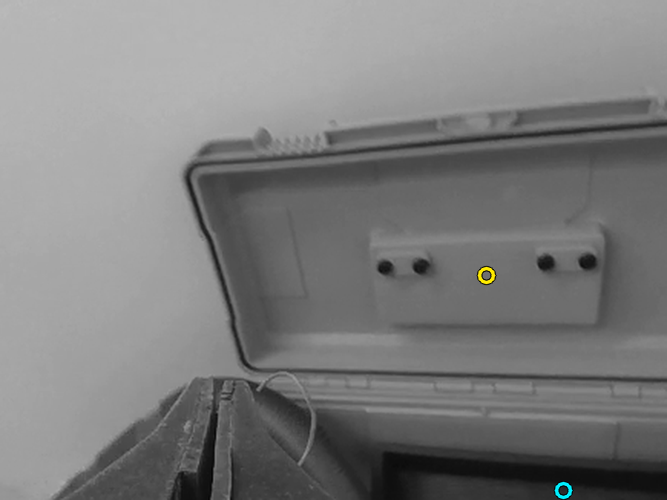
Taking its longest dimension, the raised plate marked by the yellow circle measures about 167 mm.
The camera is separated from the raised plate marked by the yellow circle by 525 mm.
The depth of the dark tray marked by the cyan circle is 577 mm.
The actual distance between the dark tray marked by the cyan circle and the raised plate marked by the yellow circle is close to 210 mm.
